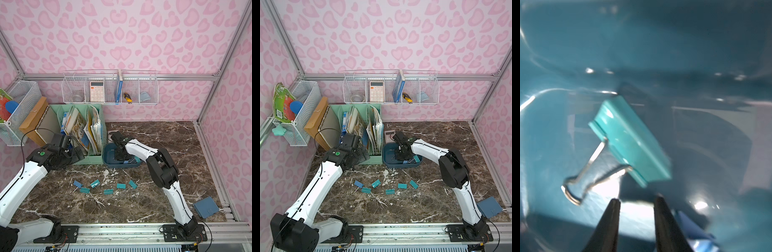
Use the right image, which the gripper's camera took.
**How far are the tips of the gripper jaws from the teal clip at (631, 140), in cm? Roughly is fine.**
4

